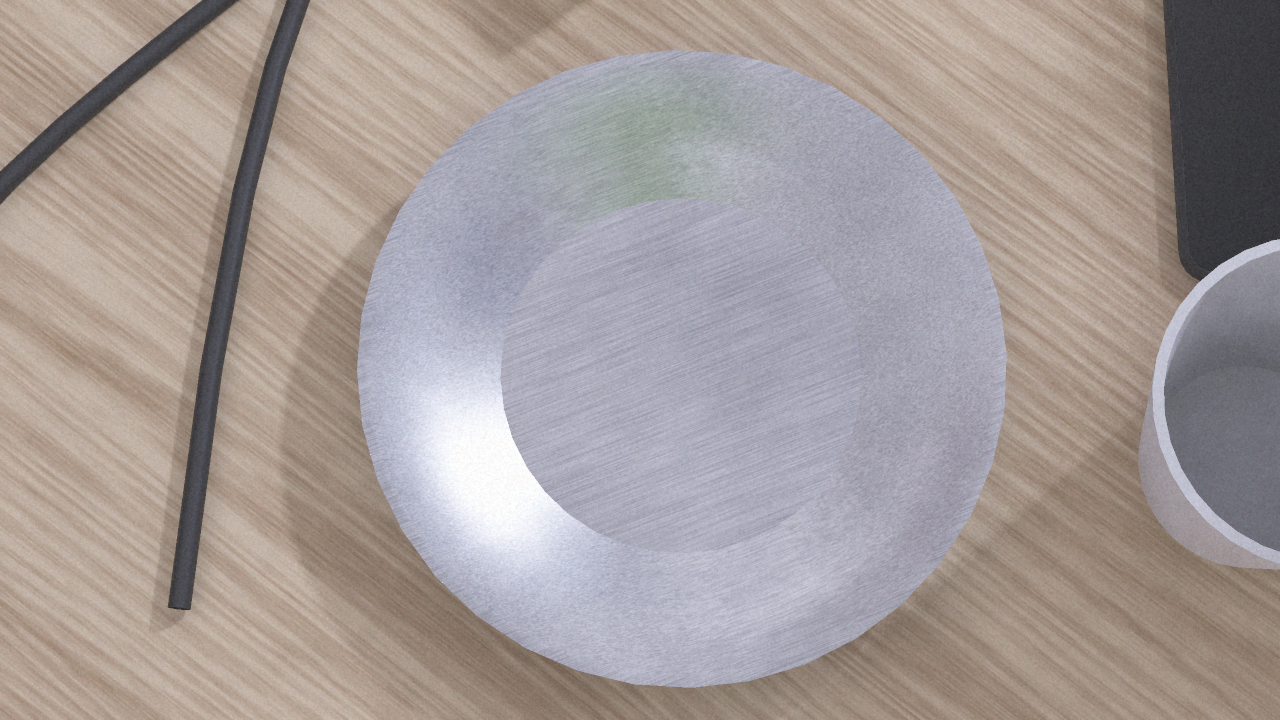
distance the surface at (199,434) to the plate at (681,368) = 6 inches
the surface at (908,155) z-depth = 32 inches
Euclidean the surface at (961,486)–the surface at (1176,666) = 3 inches
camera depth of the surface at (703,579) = 32 inches
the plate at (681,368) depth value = 33 inches
